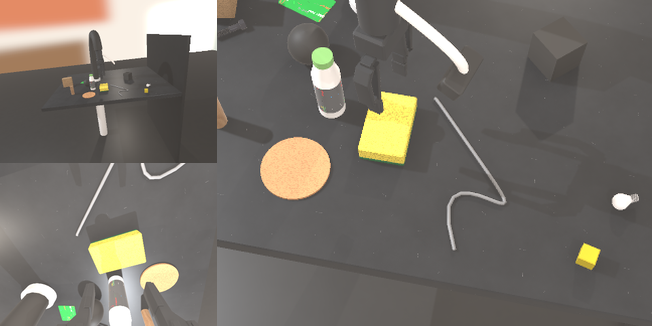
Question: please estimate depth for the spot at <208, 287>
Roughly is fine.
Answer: About 124 cm from the camera.

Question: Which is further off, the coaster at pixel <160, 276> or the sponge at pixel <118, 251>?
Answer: The coaster, it's more distant.

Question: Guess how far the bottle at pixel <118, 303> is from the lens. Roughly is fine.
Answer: Estimated at 17 cm.

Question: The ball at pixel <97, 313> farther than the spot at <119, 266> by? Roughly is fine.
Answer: That's about 4 cm.

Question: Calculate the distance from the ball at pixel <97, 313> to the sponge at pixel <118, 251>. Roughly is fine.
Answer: Best guess: 18 cm.

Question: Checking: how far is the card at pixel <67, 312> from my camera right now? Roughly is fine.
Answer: 31 cm or so.

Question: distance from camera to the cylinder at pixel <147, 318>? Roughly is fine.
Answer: The depth is 28 cm.

